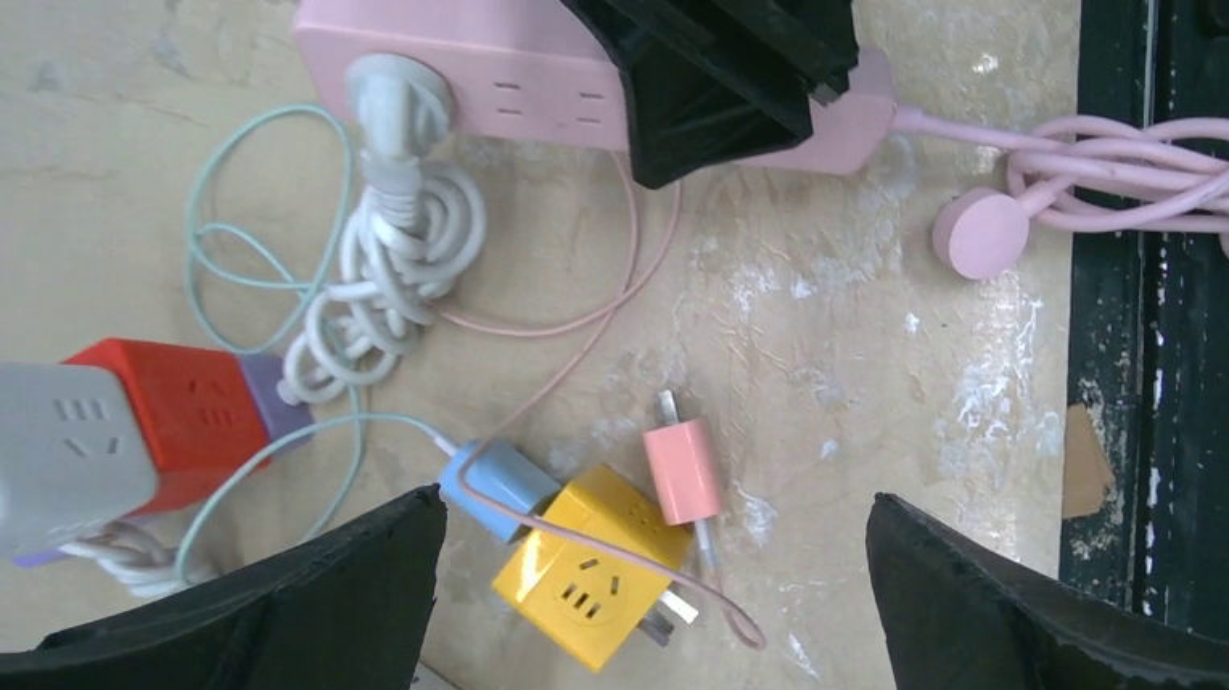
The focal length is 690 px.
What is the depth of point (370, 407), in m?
0.35
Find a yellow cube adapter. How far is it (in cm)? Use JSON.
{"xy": [575, 587], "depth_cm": 28.6}
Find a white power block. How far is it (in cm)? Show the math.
Location: (78, 473)
Edges: (78, 367), (78, 536)
Apparent size = 536 - 367 = 169 px
True size ≈ 5.8 cm
Distance = focal length * true size / apparent size = 690 * 5.8 / 169 = 23.7 cm
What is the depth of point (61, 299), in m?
0.37
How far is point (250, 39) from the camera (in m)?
0.35
